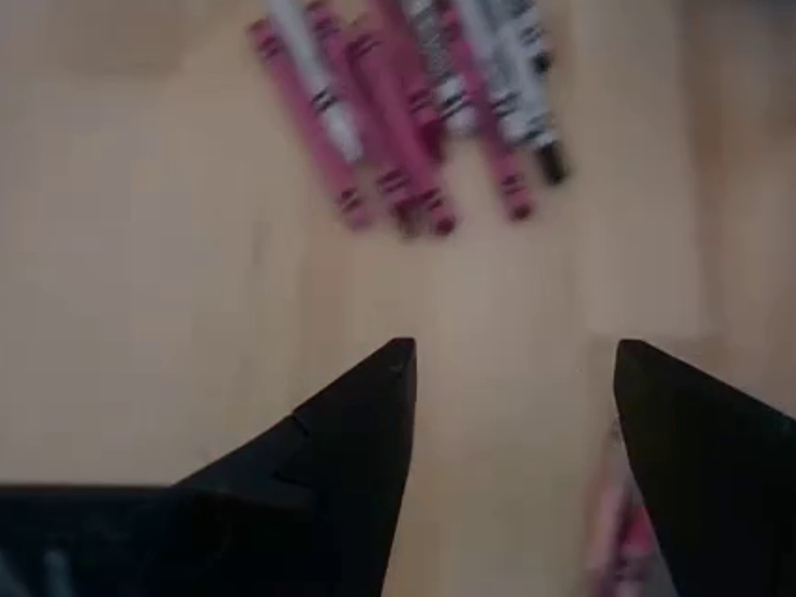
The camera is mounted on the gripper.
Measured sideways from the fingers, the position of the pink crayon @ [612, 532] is 33 mm right.
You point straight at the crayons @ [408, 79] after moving 30 mm left and 44 mm up.
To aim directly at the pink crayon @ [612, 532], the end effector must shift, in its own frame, down.
